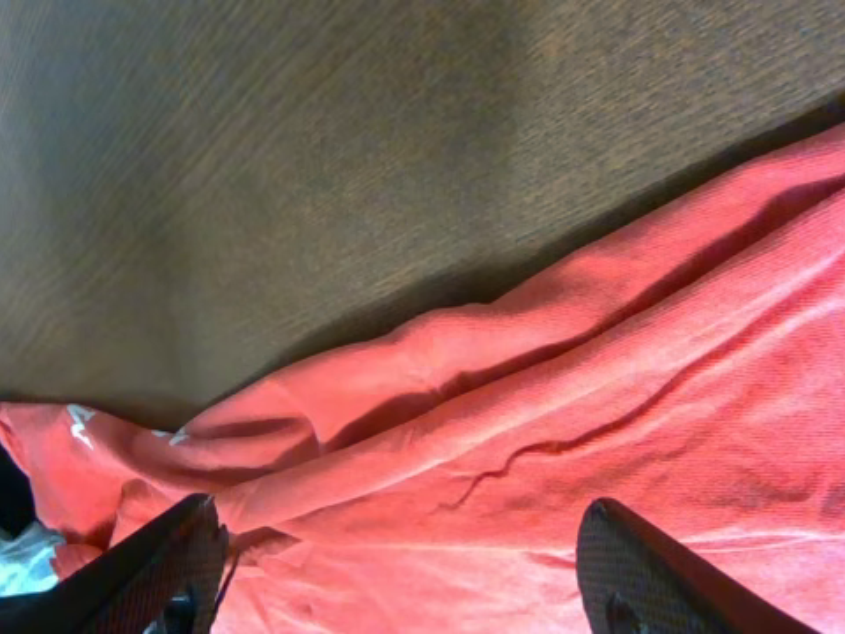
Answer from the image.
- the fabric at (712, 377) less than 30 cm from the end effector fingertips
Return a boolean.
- true
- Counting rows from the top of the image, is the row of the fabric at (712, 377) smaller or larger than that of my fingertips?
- smaller
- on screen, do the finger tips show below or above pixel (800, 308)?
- below
